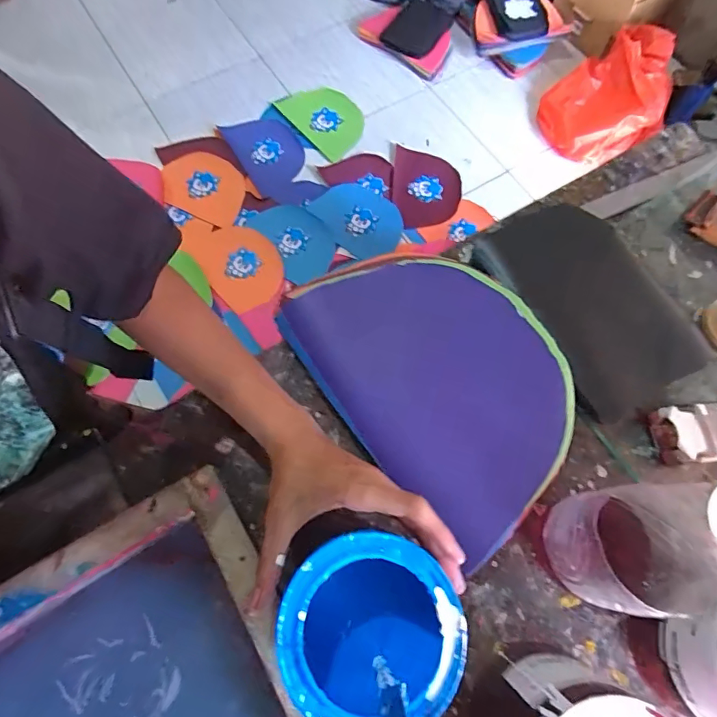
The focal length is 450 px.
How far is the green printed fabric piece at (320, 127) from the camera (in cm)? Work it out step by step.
Opposite edges: (278, 99), (340, 160)
Actual span: about 27.1 cm
Span in the image = sqrt((340 - 278)^2 + (160 - 99)^2) = 87 px
Distance = focal length * actual span / span in the image = 450 * 27.1 / 87 = 140.2 cm
